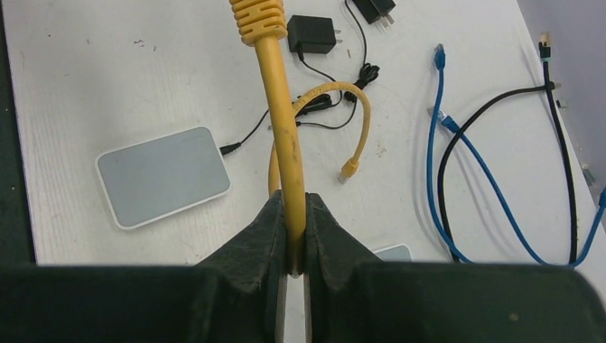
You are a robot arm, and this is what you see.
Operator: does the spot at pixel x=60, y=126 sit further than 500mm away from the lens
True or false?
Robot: false
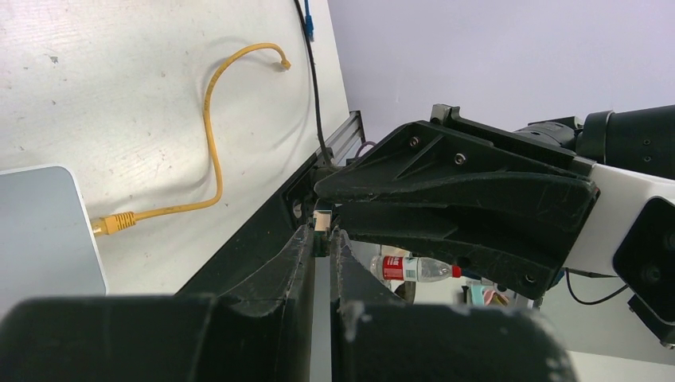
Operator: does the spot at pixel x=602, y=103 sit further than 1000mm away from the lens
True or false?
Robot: false
